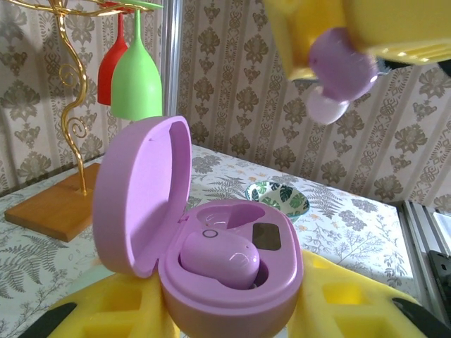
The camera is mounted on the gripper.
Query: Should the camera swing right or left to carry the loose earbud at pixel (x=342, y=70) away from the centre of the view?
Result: left
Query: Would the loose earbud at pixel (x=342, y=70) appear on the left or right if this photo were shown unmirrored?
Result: right
